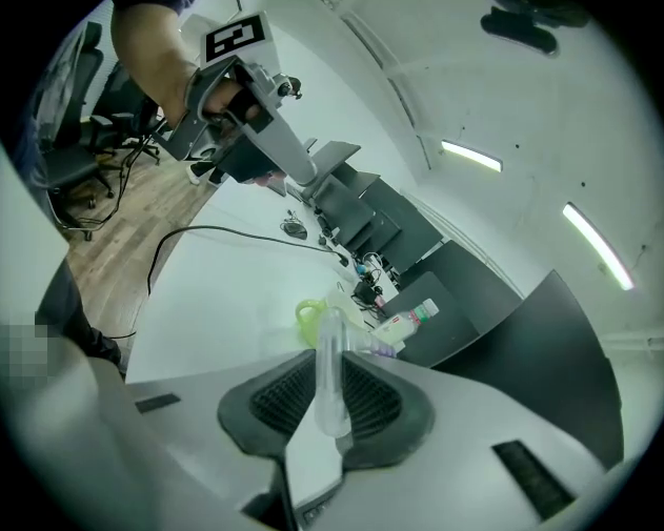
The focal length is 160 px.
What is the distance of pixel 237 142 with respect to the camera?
135 mm

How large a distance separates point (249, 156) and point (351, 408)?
25.1 centimetres

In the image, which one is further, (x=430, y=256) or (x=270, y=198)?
(x=430, y=256)

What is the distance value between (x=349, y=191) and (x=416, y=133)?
389.6 centimetres

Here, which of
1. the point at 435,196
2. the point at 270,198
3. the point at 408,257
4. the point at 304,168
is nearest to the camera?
the point at 304,168

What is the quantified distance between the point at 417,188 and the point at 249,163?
4.849 m

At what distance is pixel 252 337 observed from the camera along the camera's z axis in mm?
212

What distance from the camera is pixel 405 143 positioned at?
304.5cm

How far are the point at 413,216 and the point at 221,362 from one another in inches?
38.07

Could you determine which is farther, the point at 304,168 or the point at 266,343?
the point at 266,343

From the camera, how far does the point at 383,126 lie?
2.686 meters

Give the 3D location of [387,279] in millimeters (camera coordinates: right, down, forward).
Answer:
(430, 105, 1179)

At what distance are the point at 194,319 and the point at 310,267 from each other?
13.60 inches

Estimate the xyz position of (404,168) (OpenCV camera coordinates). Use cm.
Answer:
(183.6, -246.4, 346.4)

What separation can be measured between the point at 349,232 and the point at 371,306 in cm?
40.2

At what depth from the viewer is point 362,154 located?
9.776ft

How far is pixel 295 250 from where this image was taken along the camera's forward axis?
48.2 cm

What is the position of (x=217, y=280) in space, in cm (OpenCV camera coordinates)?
(-19.1, 2.4, 23.0)

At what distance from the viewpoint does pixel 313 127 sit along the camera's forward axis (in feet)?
7.841

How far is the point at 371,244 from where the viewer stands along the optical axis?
89.8 cm

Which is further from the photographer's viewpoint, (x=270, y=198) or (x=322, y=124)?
(x=322, y=124)

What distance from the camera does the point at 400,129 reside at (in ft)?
9.193

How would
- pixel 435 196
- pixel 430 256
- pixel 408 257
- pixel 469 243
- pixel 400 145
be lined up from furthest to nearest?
pixel 435 196
pixel 400 145
pixel 469 243
pixel 408 257
pixel 430 256
